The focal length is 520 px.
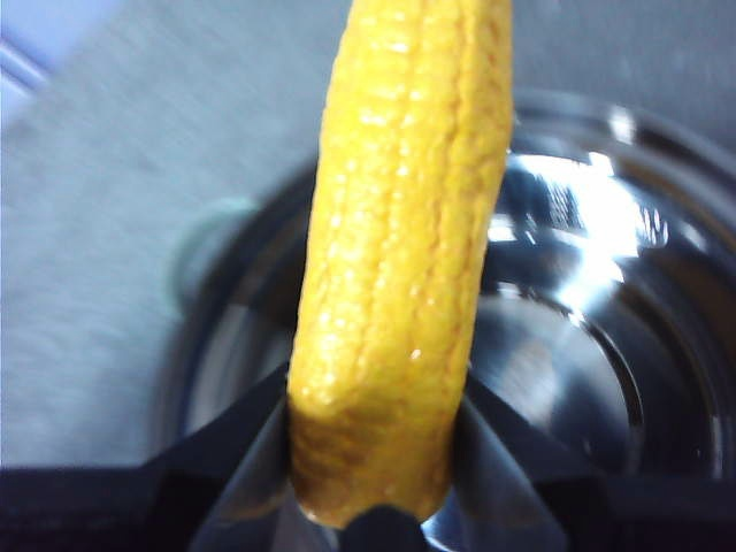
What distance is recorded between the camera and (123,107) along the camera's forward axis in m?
0.501

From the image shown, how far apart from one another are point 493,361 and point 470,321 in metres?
0.199

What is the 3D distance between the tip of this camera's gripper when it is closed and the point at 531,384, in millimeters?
164

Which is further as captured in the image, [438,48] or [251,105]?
[251,105]

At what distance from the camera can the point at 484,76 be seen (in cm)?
9.5

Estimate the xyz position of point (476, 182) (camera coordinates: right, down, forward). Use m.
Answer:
(0.018, -0.017, 0.095)

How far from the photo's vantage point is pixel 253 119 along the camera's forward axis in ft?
1.430

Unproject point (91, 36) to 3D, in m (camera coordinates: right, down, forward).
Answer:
(-0.309, -0.258, 0.563)

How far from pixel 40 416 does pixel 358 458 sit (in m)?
0.418

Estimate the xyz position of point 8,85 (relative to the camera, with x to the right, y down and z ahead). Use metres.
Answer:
(-0.397, -0.204, 0.557)

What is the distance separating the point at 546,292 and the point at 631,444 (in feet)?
0.275

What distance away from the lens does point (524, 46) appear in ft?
1.199

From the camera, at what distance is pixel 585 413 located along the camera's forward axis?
0.259 meters

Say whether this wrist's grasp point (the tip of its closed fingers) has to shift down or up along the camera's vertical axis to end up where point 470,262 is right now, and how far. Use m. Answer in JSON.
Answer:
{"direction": "up", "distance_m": 0.028}

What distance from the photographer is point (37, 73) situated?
56.8 cm

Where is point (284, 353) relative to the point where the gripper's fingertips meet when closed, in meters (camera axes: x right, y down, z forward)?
(-0.046, 0.014, 0.124)

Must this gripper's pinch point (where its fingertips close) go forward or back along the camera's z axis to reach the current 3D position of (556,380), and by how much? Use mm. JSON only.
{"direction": "forward", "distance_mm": 135}

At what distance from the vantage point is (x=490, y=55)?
0.317 feet

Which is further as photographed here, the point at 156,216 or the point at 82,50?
the point at 82,50

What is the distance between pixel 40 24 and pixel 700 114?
2.054 ft

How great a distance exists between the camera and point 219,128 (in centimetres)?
44.7

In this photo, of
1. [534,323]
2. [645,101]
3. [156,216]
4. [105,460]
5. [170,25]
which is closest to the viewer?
[534,323]

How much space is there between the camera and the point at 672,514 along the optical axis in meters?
0.055

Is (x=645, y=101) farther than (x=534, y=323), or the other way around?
(x=645, y=101)

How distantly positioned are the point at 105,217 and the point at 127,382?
0.156 meters

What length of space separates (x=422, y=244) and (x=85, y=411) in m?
0.398

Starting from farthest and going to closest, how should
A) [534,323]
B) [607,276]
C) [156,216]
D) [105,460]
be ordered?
[156,216] → [105,460] → [534,323] → [607,276]
